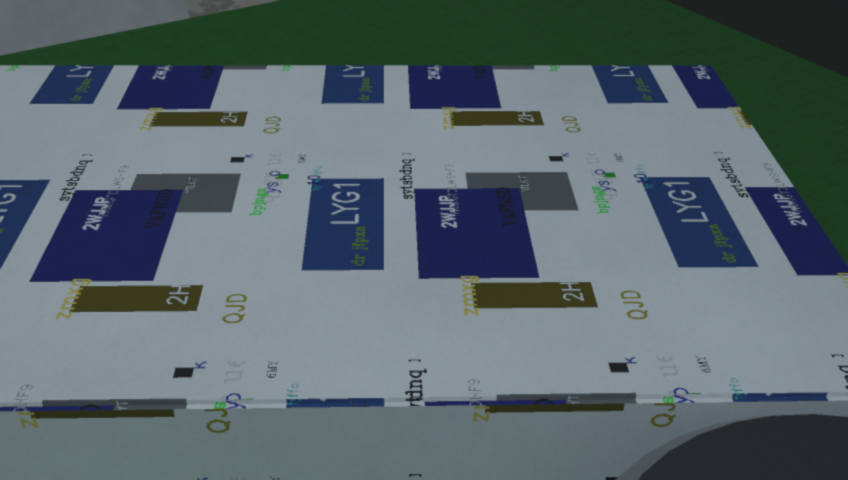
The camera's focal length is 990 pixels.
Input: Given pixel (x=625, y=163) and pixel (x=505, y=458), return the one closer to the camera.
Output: pixel (x=505, y=458)
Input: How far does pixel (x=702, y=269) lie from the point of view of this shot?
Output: 19.3 centimetres
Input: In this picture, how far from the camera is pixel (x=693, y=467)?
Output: 14.7 centimetres
